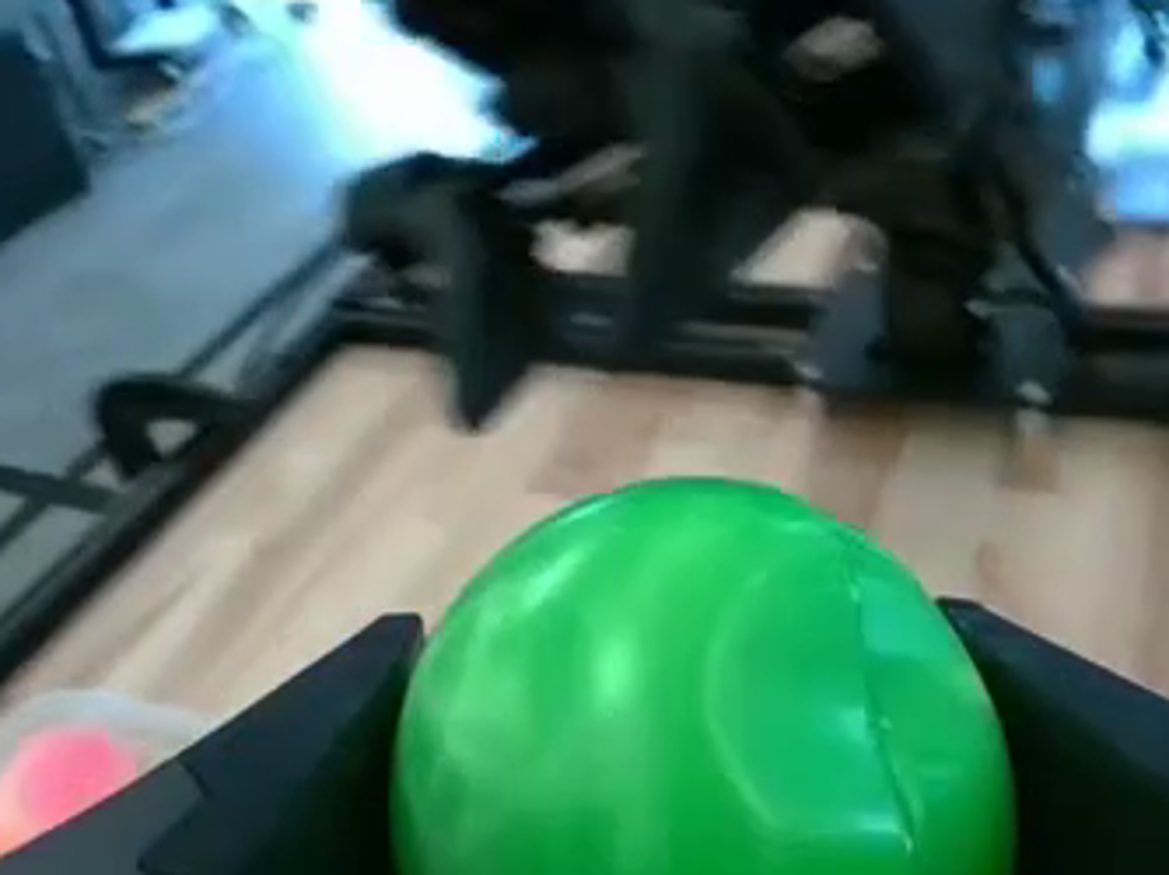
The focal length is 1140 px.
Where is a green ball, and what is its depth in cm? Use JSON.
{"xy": [708, 799], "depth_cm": 6.9}
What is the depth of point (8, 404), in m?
2.580
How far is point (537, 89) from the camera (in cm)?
31.3
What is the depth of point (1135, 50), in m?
2.591
